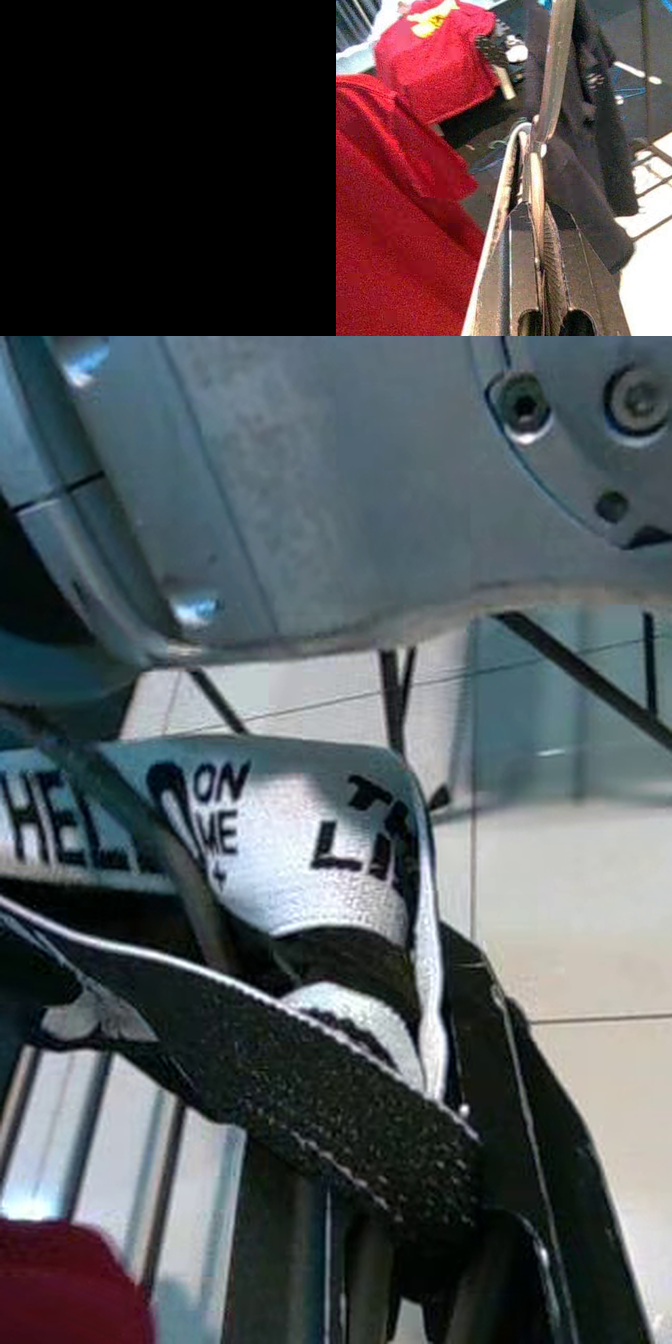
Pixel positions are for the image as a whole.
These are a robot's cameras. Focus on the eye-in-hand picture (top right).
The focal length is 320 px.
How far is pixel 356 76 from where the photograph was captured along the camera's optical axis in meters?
0.425

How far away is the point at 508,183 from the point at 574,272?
0.188 ft

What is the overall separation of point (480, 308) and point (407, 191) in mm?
442

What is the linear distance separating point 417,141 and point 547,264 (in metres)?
0.429

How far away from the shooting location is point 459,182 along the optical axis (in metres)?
0.541

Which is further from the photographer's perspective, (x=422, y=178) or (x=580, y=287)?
(x=422, y=178)

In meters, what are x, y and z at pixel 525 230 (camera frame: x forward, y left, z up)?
(0.080, -0.005, -0.016)

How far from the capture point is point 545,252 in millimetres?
80

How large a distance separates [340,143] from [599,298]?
414 mm

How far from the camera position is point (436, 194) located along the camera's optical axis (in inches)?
20.48

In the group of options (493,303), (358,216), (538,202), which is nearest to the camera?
(493,303)

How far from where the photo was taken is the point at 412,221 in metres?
0.498

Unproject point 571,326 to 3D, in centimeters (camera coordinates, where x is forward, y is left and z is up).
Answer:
(6.4, -1.4, -3.2)

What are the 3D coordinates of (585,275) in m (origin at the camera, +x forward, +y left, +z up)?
(0.070, -0.018, -0.024)

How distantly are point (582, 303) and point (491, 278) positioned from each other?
0.020 metres

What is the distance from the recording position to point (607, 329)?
0.061 m

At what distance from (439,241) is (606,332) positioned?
50.9 cm

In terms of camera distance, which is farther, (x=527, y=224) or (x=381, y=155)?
(x=381, y=155)

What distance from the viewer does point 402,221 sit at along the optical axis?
1.590 feet

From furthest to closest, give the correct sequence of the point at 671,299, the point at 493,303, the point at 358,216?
the point at 671,299, the point at 358,216, the point at 493,303

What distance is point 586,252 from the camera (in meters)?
0.076

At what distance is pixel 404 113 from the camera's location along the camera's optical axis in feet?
1.510
